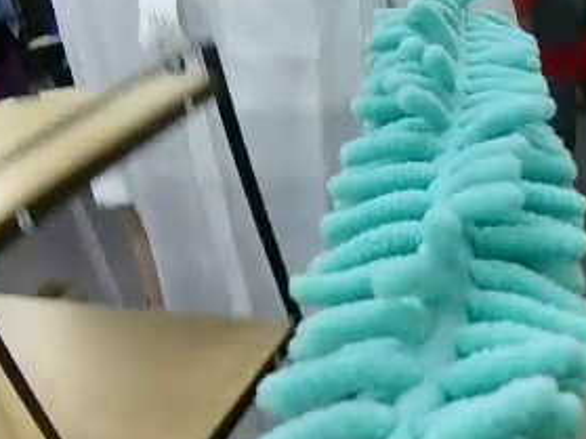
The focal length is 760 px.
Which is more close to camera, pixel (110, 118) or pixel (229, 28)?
pixel (110, 118)
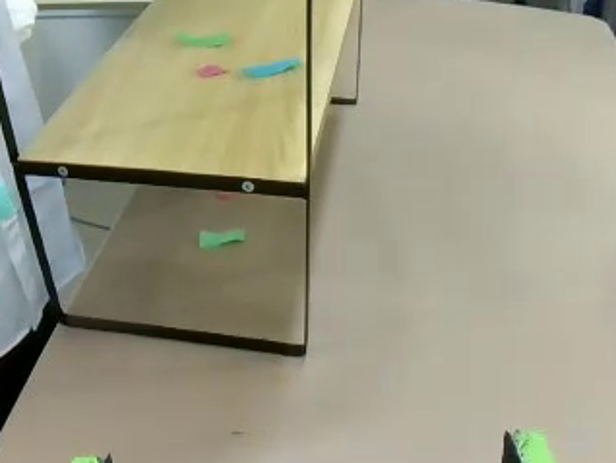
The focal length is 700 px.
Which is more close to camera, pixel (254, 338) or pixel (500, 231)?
pixel (254, 338)
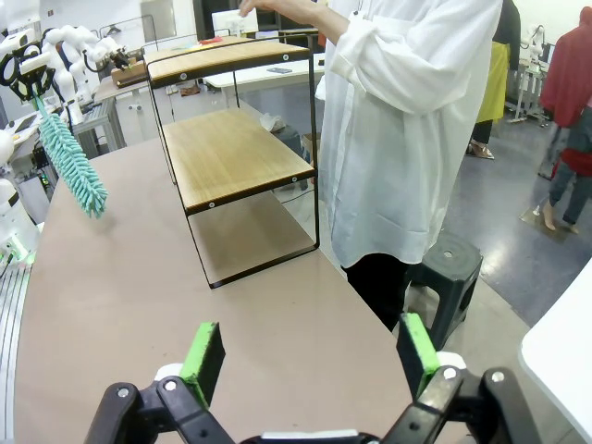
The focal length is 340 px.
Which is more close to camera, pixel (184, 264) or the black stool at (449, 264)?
pixel (184, 264)
